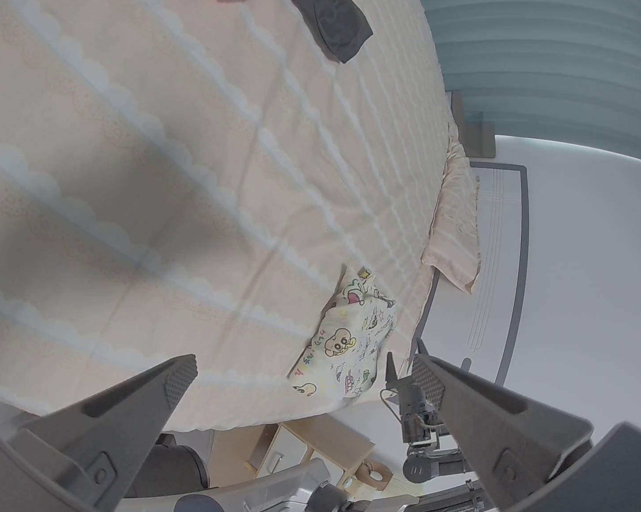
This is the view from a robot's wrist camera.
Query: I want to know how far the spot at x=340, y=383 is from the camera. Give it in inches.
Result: Roughly 13.1 in from the viewpoint.
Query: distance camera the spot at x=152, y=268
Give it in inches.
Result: It's about 5.7 in away.
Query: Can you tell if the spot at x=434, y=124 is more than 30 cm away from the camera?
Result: yes
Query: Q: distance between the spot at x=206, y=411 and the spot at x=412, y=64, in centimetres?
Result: Estimated: 85.9 cm.
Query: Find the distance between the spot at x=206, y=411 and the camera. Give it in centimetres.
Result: Roughly 20.4 cm.
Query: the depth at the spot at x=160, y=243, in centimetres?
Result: I'd say 14.8 cm.
